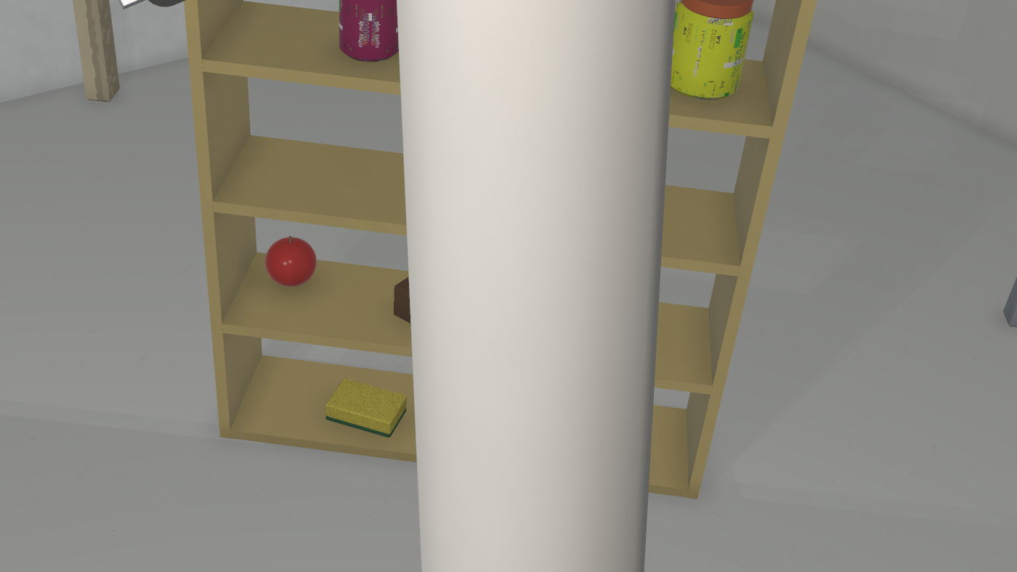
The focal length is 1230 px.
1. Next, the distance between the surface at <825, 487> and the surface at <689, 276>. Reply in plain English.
I'd say 0.51 metres.
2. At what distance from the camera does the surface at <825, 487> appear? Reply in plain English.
Looks like 1.73 metres.
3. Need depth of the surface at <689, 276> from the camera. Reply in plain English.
Its depth is about 2.13 metres.
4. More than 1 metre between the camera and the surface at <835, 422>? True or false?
True.
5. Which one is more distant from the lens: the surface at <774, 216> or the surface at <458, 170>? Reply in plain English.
The surface at <774, 216> is the farther one.
